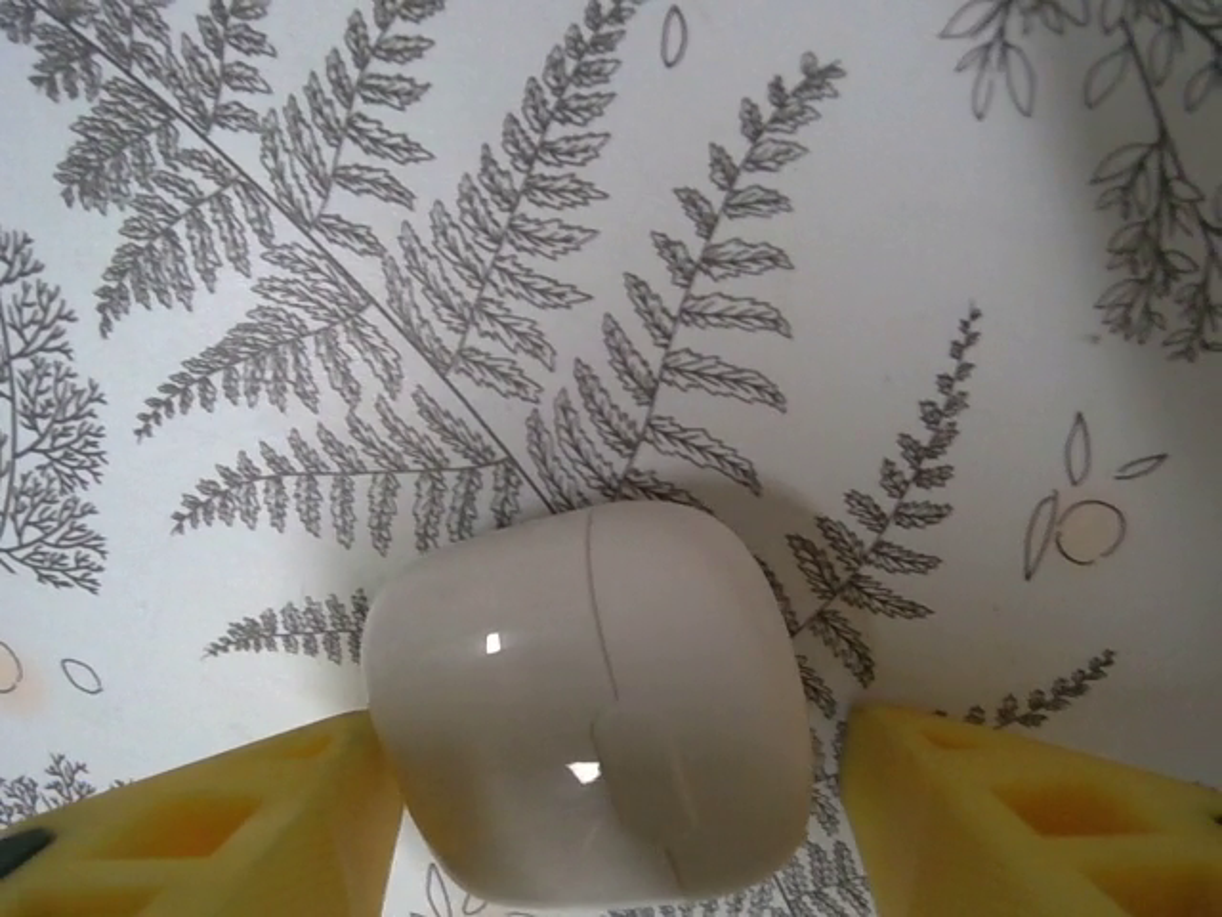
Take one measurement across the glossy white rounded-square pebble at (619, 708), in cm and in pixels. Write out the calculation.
True size ≈ 4.4 cm
Edges: (392, 754), (798, 673)
Size in pixels = √((798 − 392)² + (754 − 673)²) = 414 px
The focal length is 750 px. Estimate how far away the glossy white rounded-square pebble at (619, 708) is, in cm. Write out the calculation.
Depth = focal length × true size / size in pixels = 750 × 4.4 / 414 = 8.0 cm
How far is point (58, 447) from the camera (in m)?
0.09
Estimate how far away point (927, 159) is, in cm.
7.3
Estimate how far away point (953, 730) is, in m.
0.08
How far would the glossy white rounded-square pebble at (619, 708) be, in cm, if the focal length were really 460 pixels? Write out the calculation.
Depth = focal length × true size / size in pixels = 460 × 4.4 / 414 = 4.9 cm
